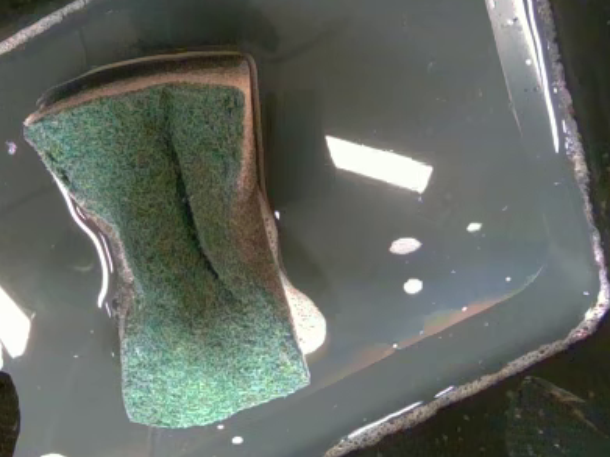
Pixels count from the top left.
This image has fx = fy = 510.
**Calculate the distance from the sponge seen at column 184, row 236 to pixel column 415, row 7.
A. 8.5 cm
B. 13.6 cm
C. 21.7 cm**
A

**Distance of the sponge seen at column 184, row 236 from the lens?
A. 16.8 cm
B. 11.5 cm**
B

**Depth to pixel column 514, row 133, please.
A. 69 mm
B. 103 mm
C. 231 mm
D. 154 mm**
D

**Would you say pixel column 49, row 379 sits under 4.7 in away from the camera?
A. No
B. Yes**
A

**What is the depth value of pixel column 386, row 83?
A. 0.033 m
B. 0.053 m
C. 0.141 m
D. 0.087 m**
C

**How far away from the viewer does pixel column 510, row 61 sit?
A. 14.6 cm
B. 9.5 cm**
A

